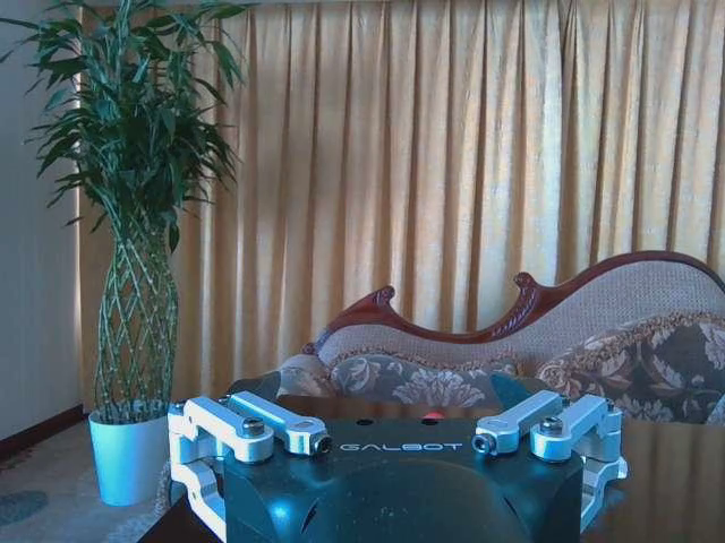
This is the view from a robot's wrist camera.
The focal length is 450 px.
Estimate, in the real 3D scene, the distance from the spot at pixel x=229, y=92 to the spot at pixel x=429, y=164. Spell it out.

One hundred sixteen centimetres

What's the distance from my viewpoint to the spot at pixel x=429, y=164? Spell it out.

Two hundred thirty-four centimetres

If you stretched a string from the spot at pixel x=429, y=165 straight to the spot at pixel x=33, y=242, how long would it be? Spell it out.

Two hundred seven centimetres

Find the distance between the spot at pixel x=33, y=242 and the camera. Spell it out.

Two hundred twenty-five centimetres

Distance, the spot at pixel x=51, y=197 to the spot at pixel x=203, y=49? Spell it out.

One hundred eleven centimetres

